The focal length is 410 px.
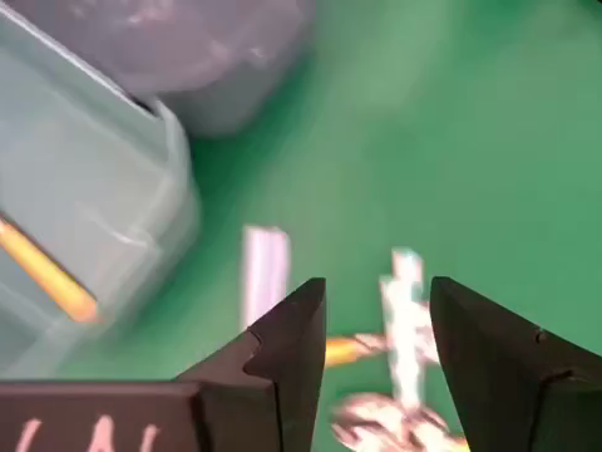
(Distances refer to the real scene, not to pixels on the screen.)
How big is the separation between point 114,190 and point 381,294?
8.71 inches

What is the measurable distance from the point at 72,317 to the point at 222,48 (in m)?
0.24

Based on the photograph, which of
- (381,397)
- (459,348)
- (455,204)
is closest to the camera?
(459,348)

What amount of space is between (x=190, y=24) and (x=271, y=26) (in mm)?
68

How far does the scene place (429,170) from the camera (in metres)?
0.33

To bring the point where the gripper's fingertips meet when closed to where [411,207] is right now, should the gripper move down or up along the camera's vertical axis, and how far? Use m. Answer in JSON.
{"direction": "up", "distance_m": 0.035}

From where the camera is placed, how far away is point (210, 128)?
30.4 cm

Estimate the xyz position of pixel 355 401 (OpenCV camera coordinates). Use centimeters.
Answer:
(3.9, 12.4, 28.4)

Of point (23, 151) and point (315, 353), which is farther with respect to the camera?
point (23, 151)

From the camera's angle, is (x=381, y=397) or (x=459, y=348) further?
(x=381, y=397)

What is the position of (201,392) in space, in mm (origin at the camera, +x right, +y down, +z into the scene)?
(-9, 15, 37)

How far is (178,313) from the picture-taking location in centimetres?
31.2

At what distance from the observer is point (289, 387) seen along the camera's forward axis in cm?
6.6

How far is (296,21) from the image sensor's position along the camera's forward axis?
347 millimetres

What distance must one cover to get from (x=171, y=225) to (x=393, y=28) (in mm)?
261

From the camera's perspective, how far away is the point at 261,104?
0.34 m

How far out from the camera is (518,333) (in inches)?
2.69

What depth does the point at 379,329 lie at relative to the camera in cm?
30.7

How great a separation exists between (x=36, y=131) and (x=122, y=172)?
0.246 feet

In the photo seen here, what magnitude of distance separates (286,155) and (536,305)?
0.24 metres

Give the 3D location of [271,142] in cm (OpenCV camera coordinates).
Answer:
(-2.3, -6.8, 33.6)

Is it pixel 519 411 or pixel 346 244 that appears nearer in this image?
pixel 519 411

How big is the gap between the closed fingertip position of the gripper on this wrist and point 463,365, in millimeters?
31

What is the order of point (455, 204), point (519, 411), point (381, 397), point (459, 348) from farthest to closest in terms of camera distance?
point (455, 204)
point (381, 397)
point (459, 348)
point (519, 411)

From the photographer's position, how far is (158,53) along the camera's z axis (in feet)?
1.14

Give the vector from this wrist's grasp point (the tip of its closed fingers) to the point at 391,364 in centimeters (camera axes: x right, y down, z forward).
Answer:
(4.8, 8.4, 19.0)

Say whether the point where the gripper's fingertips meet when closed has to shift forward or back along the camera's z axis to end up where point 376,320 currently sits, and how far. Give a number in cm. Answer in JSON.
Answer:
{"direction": "forward", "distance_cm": 20.0}
